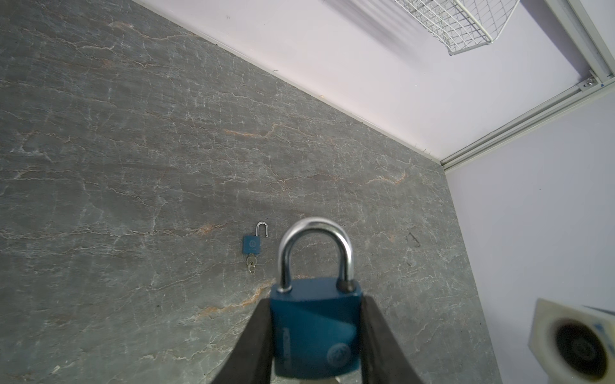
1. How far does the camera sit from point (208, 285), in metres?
0.284 m
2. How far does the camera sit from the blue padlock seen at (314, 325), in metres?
0.078 m
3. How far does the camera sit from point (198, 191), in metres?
0.323 m
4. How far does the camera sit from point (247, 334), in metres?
0.070 m
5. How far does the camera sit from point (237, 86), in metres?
0.437 m
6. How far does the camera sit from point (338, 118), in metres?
0.562 m
